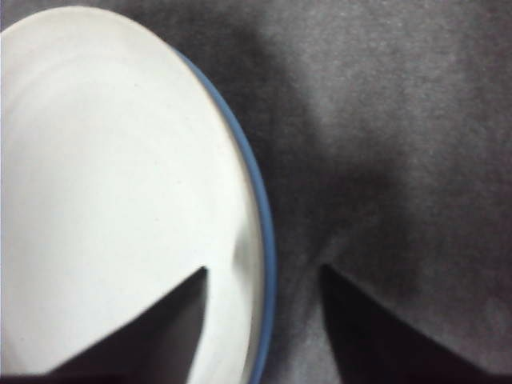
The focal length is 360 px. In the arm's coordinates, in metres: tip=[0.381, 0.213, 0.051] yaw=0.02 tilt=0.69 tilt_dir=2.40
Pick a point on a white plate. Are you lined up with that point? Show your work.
White plate: at (105, 177)
Going straight down, the gripper lands at: (267, 277)
Offset right in the image ≈ -0.082 m
Offset up in the image ≈ 0.039 m
Image right, in the arm's axes = (cos(yaw), sin(yaw)) = (cos(0.02), sin(0.02)) = (1.000, 0.020)
Image up, in the arm's axes = (-sin(yaw), cos(yaw)) = (-0.020, 1.000)
Move = offset right × image right + offset up × image up = -0.082 × (1.000, 0.020) + 0.039 × (-0.020, 1.000) = (-0.083, 0.037) m
New position = tip + move = (0.381, 0.213) + (-0.083, 0.037) = (0.298, 0.250) m
Length of the move = √((-0.083)² + 0.037²) = 0.091 m
Lined up (within 0.02 m)? 0.091 ≥ 0.02, so no
